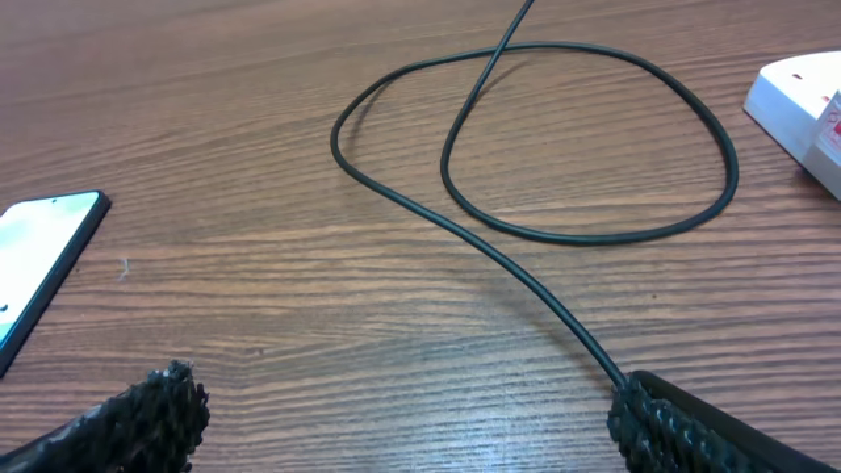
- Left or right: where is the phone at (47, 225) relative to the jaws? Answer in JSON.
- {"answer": "left"}
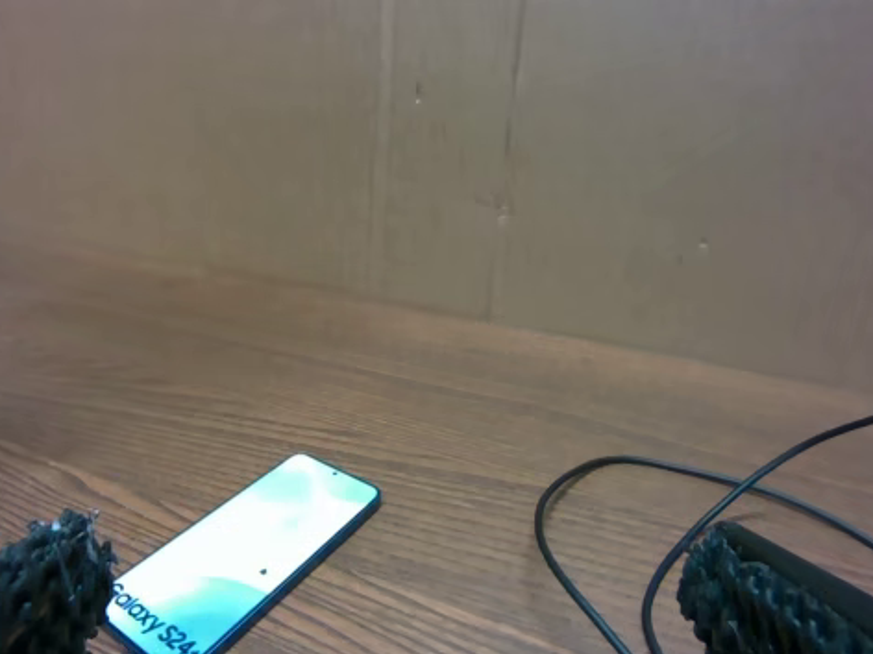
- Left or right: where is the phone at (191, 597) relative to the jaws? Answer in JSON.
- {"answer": "left"}
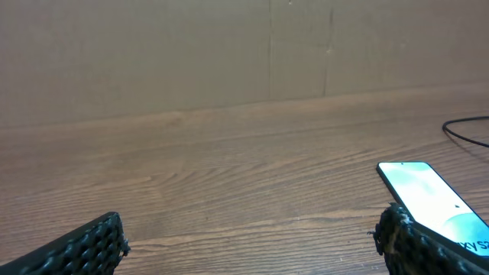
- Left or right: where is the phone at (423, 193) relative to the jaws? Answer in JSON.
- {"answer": "right"}
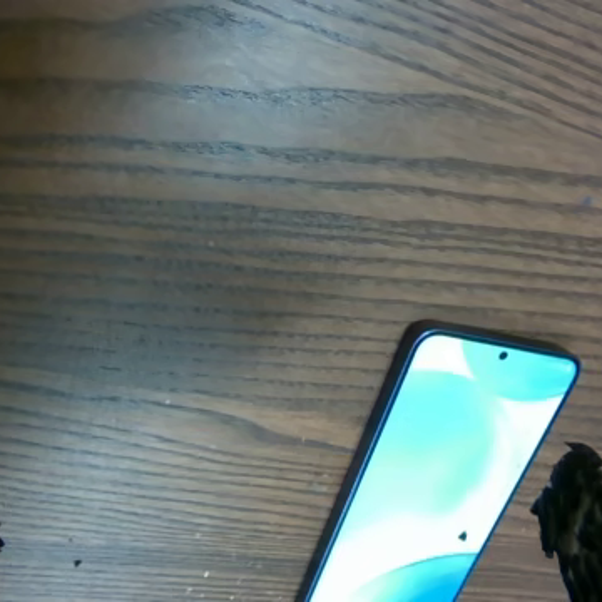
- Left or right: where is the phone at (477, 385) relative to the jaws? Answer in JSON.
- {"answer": "right"}
